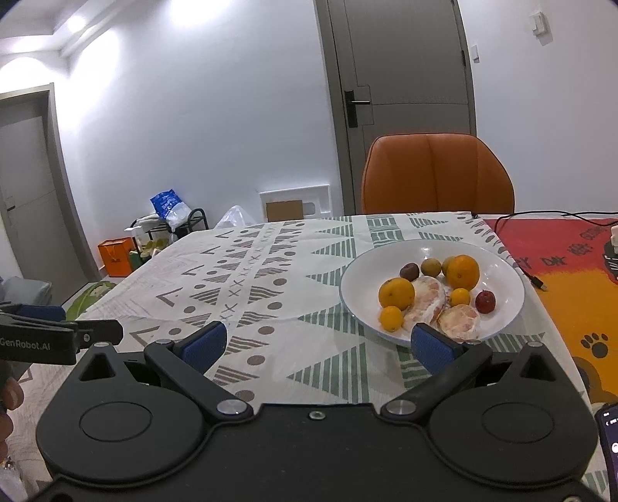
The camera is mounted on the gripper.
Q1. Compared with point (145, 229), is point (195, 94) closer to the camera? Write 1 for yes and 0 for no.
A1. 1

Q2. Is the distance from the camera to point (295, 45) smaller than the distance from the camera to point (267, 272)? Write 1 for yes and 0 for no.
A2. 0

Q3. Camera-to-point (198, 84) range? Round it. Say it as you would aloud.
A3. one hundred sixty centimetres

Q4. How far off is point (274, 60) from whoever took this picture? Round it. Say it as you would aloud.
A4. one hundred fifty centimetres

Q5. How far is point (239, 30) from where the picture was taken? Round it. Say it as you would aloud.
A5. one hundred forty-one centimetres

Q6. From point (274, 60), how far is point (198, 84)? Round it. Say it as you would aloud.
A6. fifty-six centimetres

